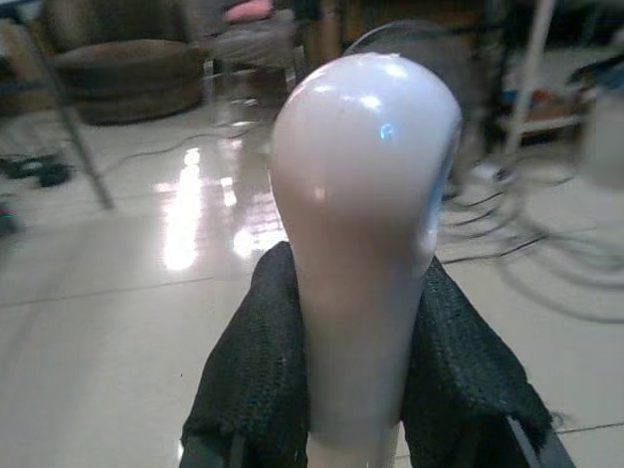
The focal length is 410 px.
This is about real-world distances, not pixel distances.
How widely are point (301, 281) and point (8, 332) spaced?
44.30 inches

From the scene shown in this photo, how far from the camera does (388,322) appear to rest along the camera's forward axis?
0.207ft

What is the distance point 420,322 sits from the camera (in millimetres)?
75

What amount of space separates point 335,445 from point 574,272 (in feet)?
3.406

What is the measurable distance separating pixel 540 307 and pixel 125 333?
2.958 feet

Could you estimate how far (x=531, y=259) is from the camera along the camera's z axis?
3.182 feet

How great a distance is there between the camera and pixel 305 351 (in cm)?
6.8

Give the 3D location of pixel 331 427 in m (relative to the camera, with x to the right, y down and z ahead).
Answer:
(0.004, 0.036, 0.076)

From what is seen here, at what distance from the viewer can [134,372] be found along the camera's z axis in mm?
815

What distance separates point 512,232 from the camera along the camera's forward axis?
3.458 feet

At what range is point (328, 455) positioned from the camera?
81 millimetres

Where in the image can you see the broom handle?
[364, 244]

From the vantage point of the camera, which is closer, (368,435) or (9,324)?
(368,435)

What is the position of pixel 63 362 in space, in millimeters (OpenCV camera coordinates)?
(-521, 270, 847)

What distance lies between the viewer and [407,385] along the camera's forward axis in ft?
0.263

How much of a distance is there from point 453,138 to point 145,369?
2.889 ft
